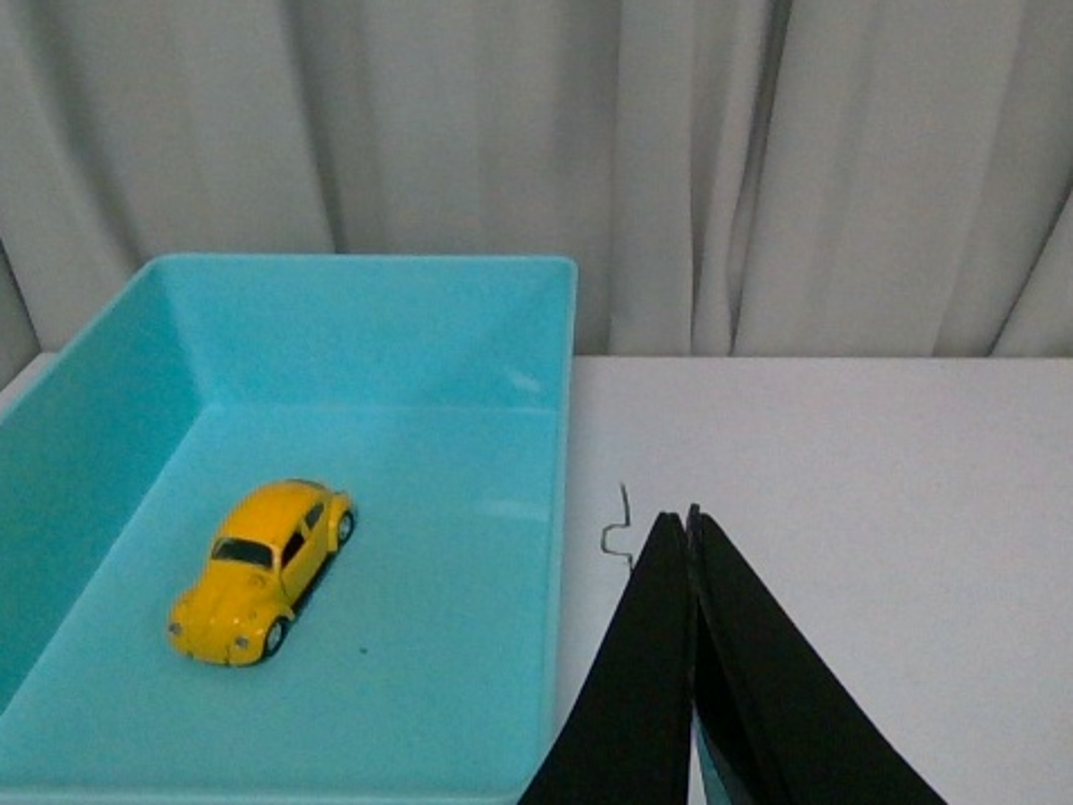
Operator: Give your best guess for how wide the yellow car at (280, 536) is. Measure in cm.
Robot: 4.6 centimeters
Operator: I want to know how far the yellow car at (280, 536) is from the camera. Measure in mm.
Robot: 404 millimeters
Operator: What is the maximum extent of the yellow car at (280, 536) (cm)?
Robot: 9.0 centimeters
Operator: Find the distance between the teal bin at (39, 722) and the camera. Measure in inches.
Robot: 14.5 inches
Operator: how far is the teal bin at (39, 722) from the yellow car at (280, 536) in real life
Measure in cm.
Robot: 11.8 centimeters
